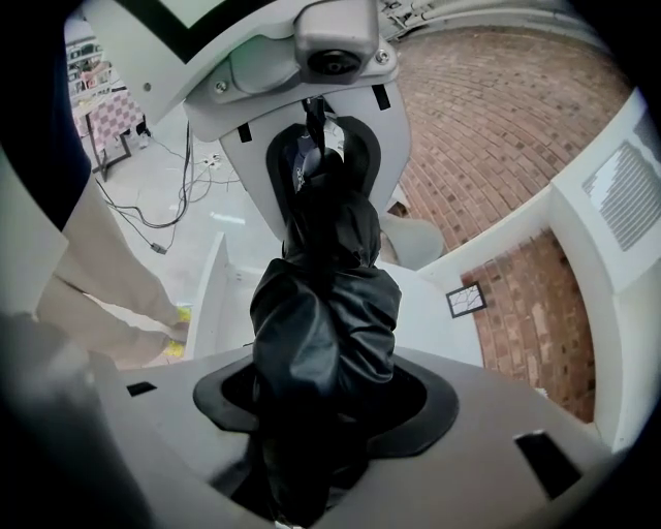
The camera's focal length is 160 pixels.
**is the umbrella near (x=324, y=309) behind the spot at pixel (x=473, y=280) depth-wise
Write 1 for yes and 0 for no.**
0

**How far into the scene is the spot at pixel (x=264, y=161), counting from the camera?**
7.5 centimetres

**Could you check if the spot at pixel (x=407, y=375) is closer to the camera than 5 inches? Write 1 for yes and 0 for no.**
1

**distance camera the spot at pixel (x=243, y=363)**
6.8 centimetres

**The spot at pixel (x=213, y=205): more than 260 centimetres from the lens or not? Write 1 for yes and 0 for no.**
0

